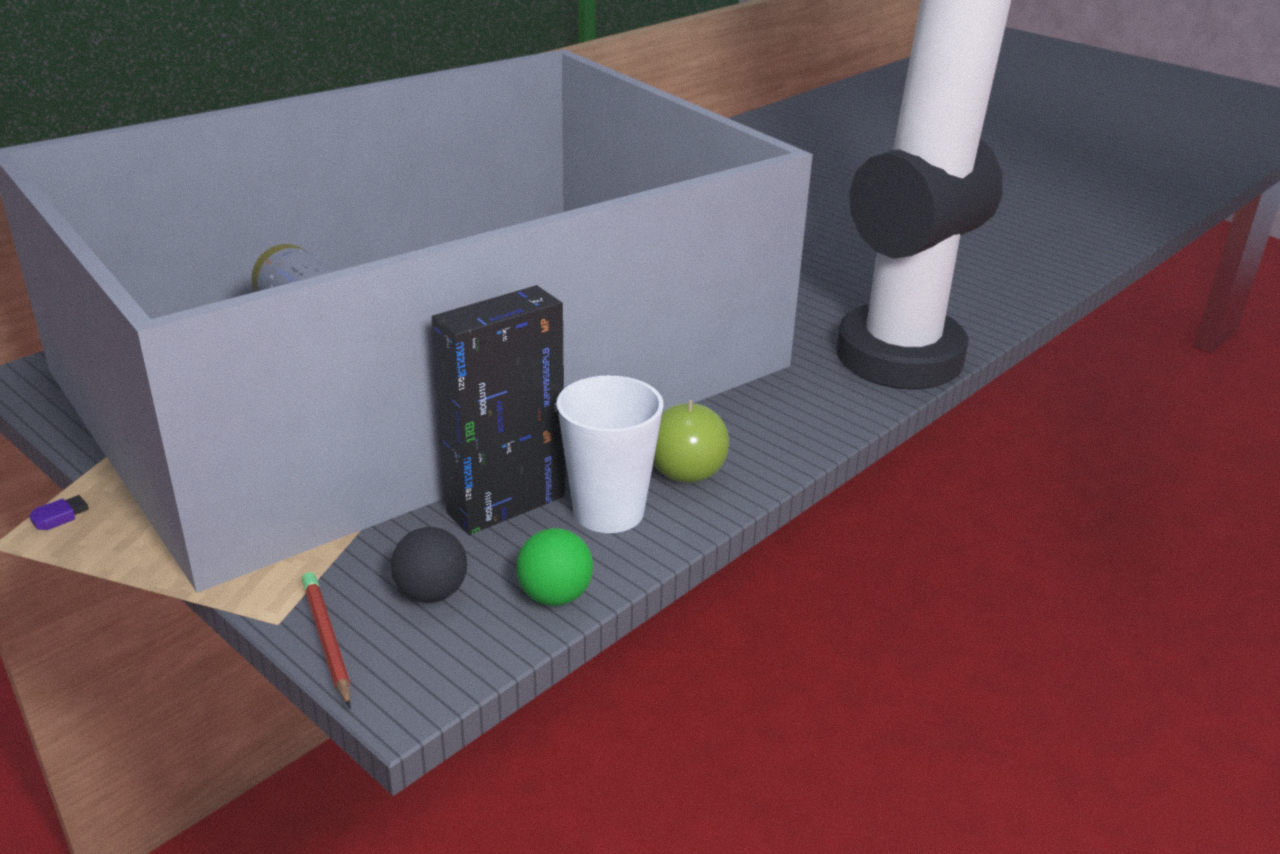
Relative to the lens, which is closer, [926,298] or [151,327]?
[151,327]

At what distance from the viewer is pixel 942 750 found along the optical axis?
78.06 inches

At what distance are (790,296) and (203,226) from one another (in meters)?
0.58

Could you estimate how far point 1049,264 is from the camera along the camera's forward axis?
4.685 ft

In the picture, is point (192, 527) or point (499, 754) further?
point (499, 754)

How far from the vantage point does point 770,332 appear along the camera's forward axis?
116.6cm

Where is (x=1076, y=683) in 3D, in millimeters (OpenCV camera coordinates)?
(767, 451, 2121)

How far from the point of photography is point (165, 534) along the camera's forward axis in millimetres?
929

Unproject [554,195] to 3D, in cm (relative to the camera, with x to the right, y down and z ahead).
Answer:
(-10.1, -27.3, 142.3)

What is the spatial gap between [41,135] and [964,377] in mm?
3524

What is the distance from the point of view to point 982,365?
1.22m

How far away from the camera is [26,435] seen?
1.07m

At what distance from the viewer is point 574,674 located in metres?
2.11

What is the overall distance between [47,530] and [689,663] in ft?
4.43

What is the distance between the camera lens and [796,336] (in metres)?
1.26

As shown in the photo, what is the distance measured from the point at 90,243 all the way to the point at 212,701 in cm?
85.7

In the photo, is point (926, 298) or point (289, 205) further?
point (289, 205)
